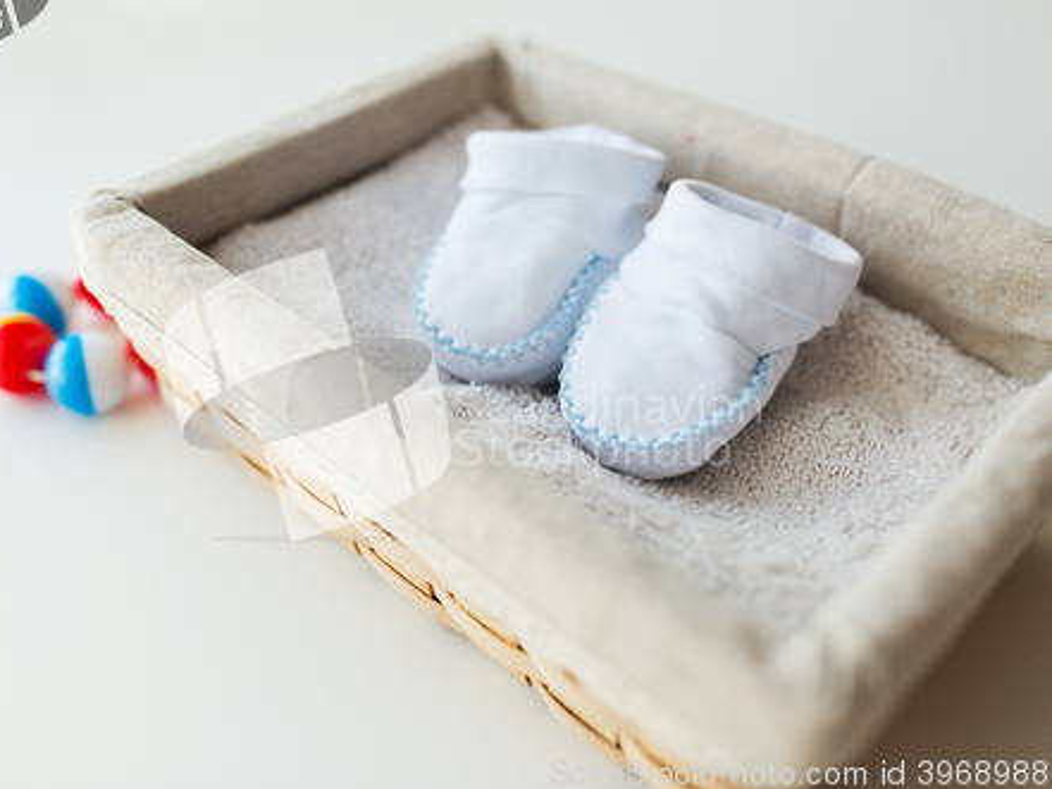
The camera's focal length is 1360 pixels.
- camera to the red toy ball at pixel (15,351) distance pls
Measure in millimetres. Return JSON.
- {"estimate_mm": 561}
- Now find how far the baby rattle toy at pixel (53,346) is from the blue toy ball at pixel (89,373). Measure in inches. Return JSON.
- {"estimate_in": 1.1}
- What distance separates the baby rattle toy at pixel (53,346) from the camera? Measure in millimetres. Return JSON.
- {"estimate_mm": 565}
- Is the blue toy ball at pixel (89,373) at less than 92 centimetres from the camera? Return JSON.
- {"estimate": true}
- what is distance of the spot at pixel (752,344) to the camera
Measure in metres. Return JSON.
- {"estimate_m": 0.484}
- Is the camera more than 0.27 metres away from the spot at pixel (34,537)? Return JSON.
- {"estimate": true}
